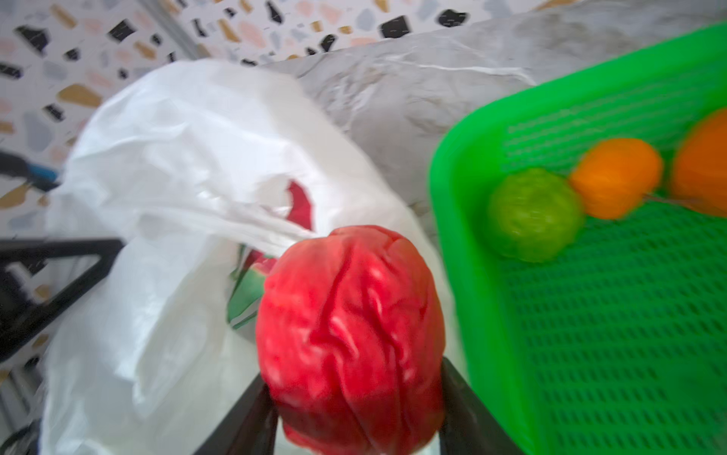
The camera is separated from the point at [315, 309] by 6.7 cm.
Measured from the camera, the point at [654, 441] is 16.1 cm away.
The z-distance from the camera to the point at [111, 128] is 16.2 cm.
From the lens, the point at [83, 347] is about 16.8 cm away.
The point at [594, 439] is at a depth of 17.1 cm.
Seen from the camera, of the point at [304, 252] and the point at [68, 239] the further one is the point at [68, 239].
